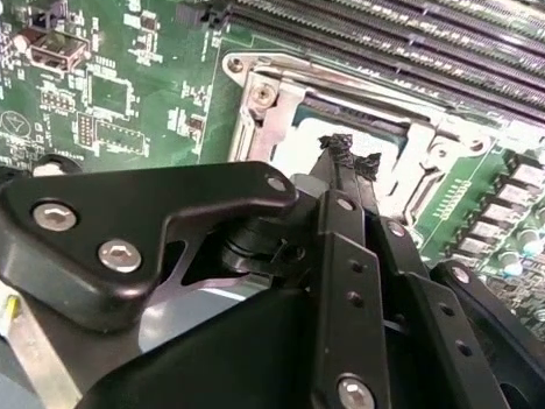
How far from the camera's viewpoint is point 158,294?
0.09m

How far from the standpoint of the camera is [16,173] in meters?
0.22

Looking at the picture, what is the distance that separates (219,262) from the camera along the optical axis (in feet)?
0.36

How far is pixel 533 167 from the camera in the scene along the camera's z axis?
0.17 m

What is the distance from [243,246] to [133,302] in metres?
0.04

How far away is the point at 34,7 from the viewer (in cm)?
15.8

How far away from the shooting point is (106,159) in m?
0.21

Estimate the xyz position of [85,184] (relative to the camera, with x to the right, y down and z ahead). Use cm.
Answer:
(-3.3, -0.4, 8.5)

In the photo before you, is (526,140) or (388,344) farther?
(526,140)

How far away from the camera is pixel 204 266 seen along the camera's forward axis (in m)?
0.11

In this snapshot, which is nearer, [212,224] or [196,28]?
[212,224]

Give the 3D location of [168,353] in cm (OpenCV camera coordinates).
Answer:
(-1.5, 2.1, 6.6)

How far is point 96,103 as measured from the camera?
0.19 metres

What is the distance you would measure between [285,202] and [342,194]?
2.3 centimetres

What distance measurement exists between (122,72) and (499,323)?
0.498 ft

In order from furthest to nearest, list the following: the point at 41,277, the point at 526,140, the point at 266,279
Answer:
the point at 526,140
the point at 266,279
the point at 41,277

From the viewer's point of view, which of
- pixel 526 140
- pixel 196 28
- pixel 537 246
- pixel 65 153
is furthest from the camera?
pixel 65 153

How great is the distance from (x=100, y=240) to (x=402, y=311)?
0.06 meters

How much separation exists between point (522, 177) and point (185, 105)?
0.13m

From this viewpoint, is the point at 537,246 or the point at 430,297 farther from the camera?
the point at 537,246

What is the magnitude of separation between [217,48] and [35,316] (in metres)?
0.12

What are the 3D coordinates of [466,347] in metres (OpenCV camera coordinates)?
(0.035, 0.026, 0.081)

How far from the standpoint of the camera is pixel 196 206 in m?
0.09
